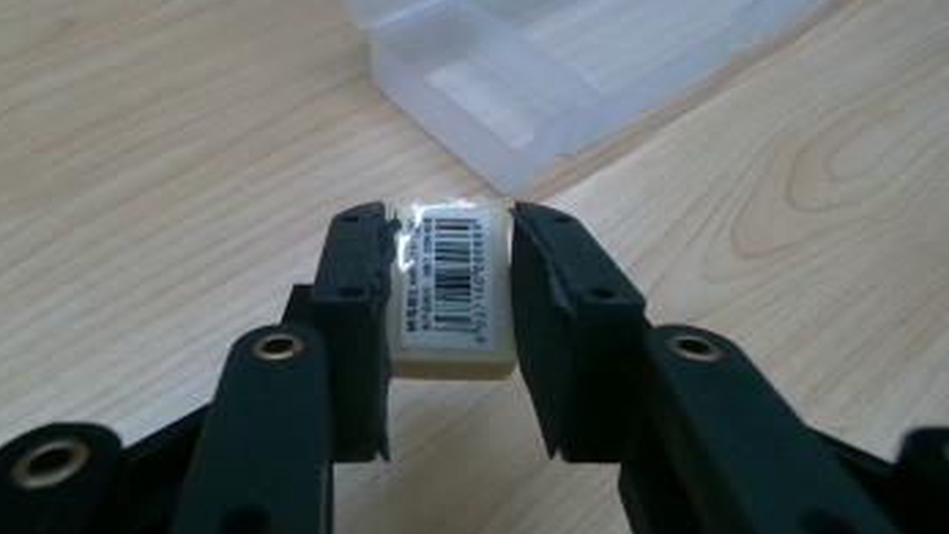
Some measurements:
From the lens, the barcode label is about 104mm away.
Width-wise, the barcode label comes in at 15mm.
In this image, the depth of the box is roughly 250mm.
